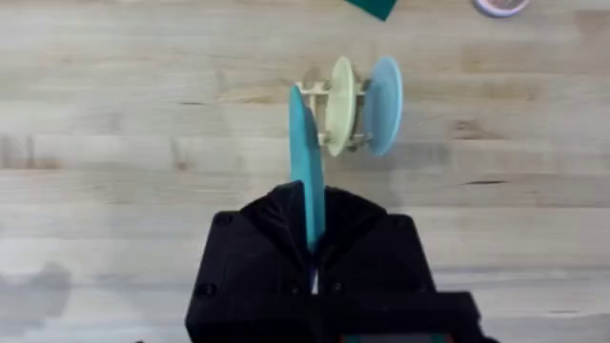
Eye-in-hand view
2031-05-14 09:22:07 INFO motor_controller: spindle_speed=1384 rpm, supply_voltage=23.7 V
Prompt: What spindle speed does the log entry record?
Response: The log entry records a spindle speed of 1384 rpm.

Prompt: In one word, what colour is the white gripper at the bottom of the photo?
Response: Black

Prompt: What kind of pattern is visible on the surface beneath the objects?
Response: Light wood grain

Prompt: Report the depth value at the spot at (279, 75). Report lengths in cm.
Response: 46.9

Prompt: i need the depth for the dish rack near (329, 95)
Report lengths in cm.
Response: 44.9

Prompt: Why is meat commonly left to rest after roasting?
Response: Resting allows the juices to redistribute, so that less liquid is lost when the meat is carved.

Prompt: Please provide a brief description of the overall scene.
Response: A black gripper holds a blue plate edge-on above a light wooden surface. Beside it, a pale yellow-green plate and a light blue plate stand upright in a small cream-coloured rack. A dark green item and a round object with a pale rim are partly visible along the top edge.

